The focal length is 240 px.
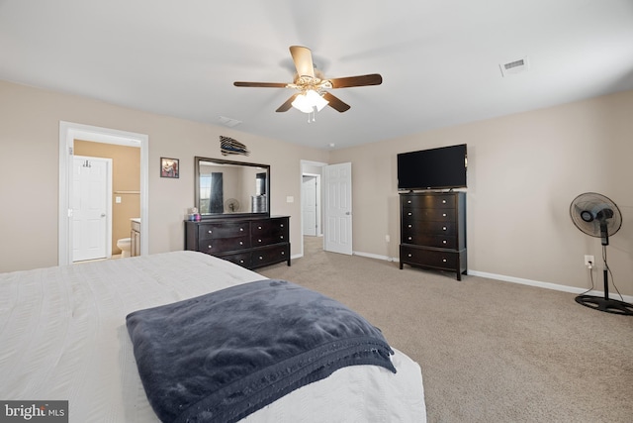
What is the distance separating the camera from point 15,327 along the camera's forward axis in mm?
891

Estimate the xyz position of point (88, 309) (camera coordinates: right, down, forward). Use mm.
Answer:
(-982, 422, 1048)

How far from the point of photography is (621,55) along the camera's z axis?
211 cm

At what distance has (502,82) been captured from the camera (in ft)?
8.43

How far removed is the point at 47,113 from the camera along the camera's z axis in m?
2.68

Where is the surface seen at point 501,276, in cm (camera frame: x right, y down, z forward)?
(275, 97, 360)

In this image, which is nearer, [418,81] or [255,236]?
[418,81]

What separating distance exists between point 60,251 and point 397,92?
4247 mm

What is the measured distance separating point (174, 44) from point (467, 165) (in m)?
4.05

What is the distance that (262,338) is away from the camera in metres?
0.70

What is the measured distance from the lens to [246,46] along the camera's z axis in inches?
77.4

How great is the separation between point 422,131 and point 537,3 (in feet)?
9.07

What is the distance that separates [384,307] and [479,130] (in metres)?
3.09

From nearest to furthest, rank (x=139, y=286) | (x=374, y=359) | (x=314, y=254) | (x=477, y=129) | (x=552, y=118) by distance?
1. (x=374, y=359)
2. (x=139, y=286)
3. (x=552, y=118)
4. (x=477, y=129)
5. (x=314, y=254)

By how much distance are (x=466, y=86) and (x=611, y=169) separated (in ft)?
6.68

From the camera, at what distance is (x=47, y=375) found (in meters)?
0.62

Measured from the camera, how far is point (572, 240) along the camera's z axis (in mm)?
3102

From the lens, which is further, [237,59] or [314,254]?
[314,254]

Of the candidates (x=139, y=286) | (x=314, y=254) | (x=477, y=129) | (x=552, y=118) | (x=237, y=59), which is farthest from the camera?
(x=314, y=254)

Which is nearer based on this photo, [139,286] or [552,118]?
[139,286]

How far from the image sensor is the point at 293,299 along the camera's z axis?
0.96 metres

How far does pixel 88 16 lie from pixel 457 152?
14.3 feet

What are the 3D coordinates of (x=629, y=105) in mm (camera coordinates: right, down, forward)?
(3534, -1195, 2746)
